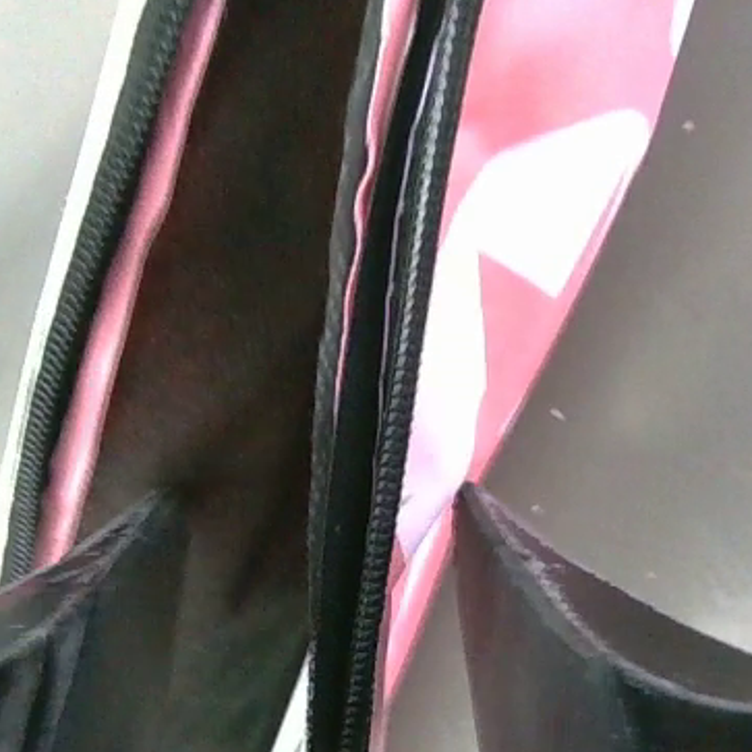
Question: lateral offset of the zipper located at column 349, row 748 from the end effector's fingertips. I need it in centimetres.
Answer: 0.5 to the right

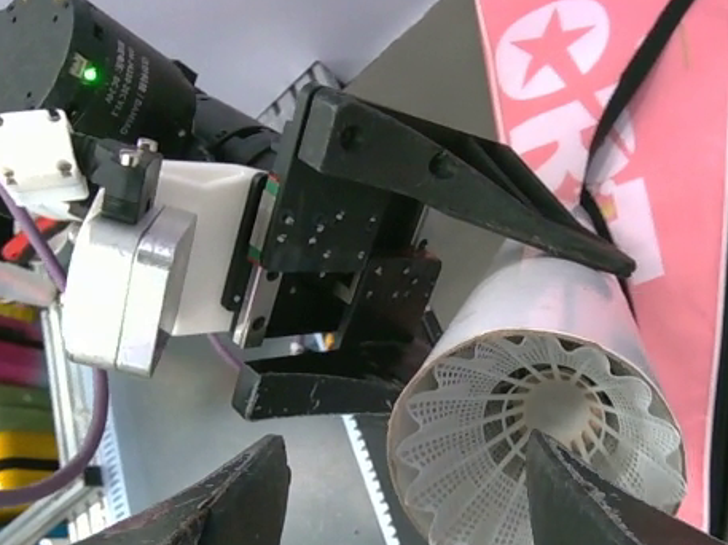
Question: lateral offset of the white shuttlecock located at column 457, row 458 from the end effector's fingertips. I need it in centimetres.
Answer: 1.3 to the right

